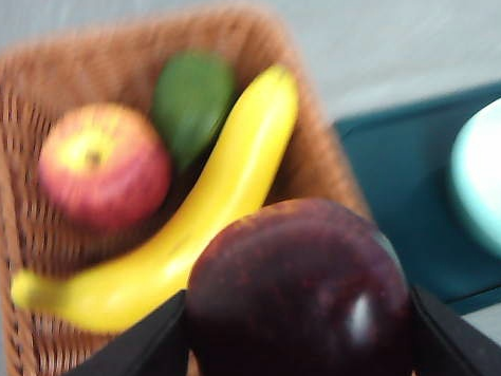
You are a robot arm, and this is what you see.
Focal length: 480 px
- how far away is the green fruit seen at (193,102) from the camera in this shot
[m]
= 0.296
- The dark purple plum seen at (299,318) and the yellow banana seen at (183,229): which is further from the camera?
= yellow banana
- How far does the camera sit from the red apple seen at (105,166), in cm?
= 26.4
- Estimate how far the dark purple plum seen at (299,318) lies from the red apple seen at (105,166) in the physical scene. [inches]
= 8.0
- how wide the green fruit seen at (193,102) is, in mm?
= 47
